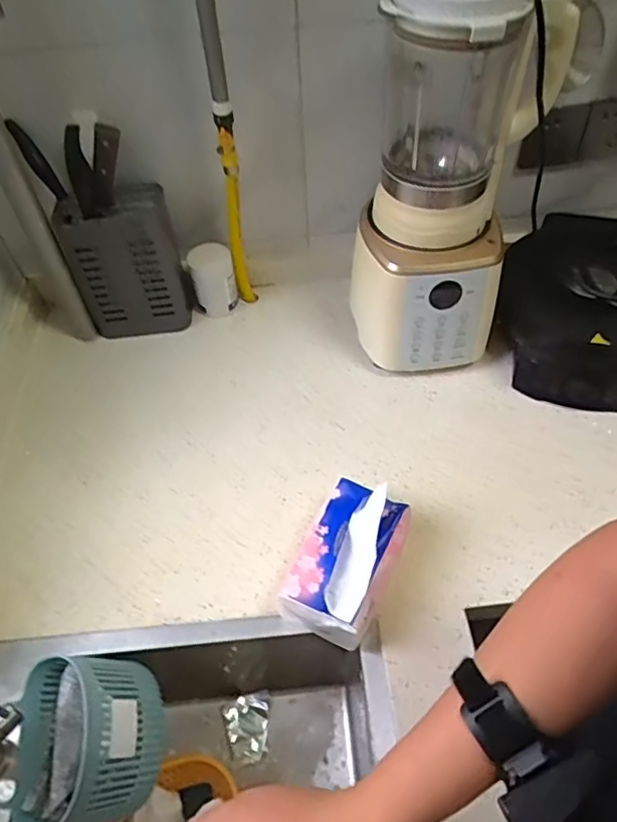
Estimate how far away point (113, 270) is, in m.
0.806
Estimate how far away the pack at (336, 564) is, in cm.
63.6
